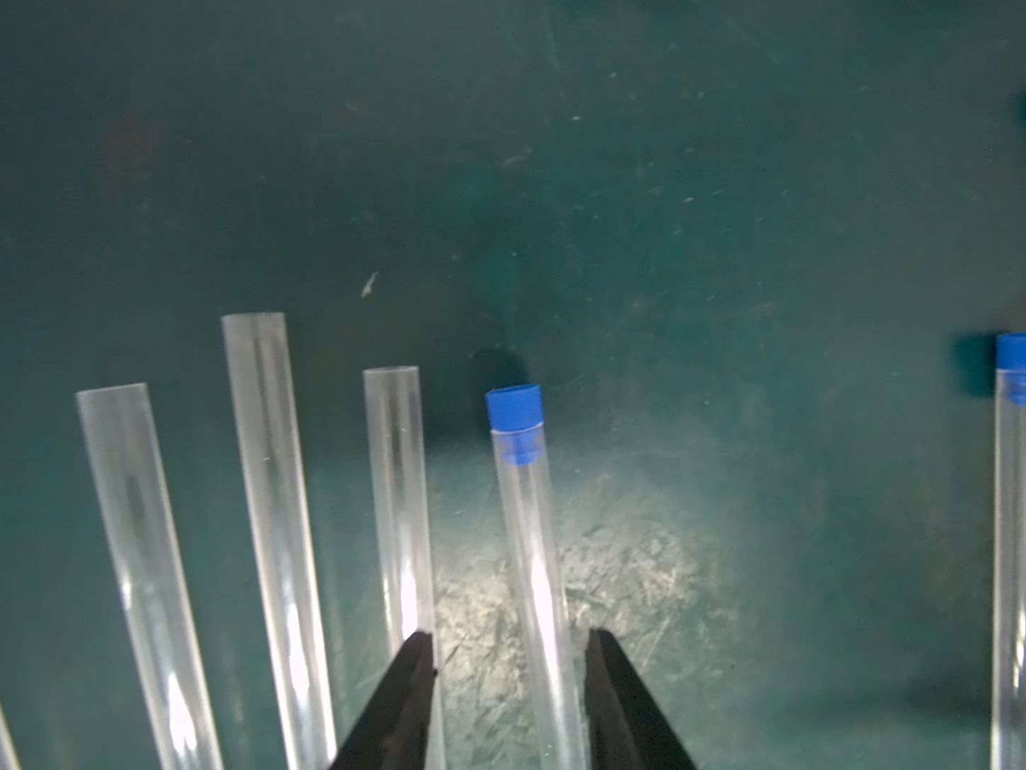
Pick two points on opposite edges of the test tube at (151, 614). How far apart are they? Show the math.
Actual span ≈ 1.9 cm
Endpoints: (126, 620), (189, 607)
Span in the image = √((189 − 126)² + (620 − 607)²) = 64 px
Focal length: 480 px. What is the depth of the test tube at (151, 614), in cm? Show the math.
Distance from the camera = focal length × actual span ÷ span in the image = 480 × 1.9 ÷ 64 = 14.2 cm
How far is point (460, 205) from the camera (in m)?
0.135
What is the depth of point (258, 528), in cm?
14.2
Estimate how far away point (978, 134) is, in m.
0.139
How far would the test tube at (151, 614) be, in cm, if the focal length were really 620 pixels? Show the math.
Distance from the camera = focal length × actual span ÷ span in the image = 620 × 1.9 ÷ 64 = 18.4 cm
